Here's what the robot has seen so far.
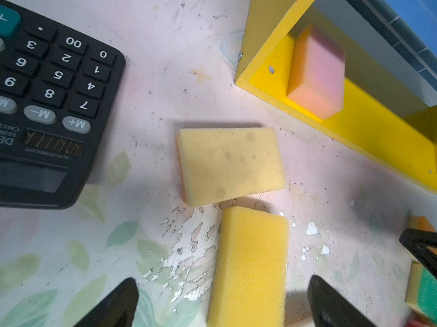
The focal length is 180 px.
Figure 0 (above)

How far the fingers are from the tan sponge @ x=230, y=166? Approximately 11.2 centimeters.
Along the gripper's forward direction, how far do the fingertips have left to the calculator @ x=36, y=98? Approx. 8.1 centimeters.
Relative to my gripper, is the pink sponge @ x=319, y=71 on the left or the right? Right, I think.
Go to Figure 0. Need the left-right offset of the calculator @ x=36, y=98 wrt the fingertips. Around 12.8 centimeters left.
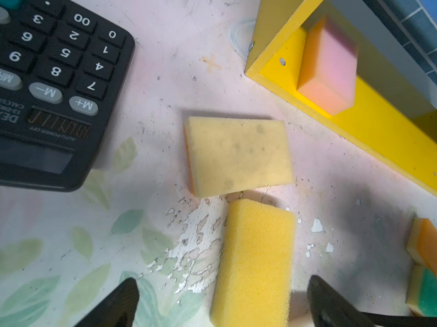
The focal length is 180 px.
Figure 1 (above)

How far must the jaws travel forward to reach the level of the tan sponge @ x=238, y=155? Looks like 11.1 centimeters.
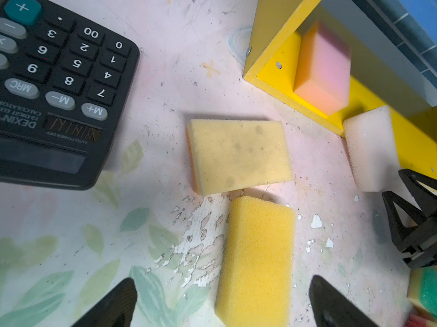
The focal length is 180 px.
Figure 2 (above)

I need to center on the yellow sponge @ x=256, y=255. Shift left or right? Hmm, right.
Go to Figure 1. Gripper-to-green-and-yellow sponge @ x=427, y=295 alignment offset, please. Adjust 34.9 centimeters right and 21.0 centimeters down.
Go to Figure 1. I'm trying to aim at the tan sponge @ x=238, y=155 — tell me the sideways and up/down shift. 1.9 centimeters right and 2.5 centimeters up should do it.
